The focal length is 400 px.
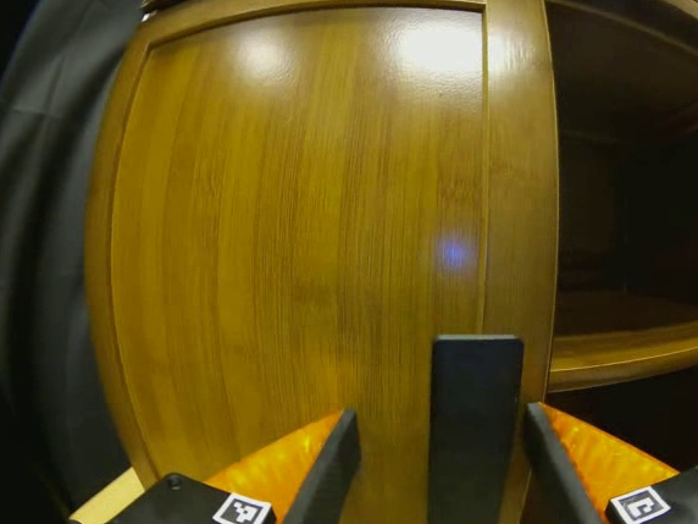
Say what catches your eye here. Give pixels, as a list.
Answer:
- shelf [655, 347]

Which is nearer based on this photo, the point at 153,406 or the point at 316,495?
the point at 316,495

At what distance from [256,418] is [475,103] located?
0.579ft

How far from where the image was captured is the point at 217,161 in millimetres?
156

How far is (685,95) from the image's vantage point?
200 mm

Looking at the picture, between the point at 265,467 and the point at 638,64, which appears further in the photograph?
the point at 638,64

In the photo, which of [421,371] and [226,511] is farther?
[421,371]

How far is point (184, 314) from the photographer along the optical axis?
0.535 feet

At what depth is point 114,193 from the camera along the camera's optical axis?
17.3 centimetres

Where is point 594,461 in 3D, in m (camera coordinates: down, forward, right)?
(0.072, 0.087, 0.070)

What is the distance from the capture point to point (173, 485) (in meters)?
0.081

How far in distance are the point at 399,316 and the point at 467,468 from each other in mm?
79

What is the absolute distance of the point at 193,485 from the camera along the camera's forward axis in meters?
0.083

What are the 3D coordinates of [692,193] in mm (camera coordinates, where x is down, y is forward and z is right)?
(-82, 293, 365)

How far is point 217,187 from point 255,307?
0.191 ft

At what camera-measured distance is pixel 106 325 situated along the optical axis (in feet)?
0.575

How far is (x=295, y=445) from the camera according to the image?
0.124 metres

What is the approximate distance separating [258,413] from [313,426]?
33 mm
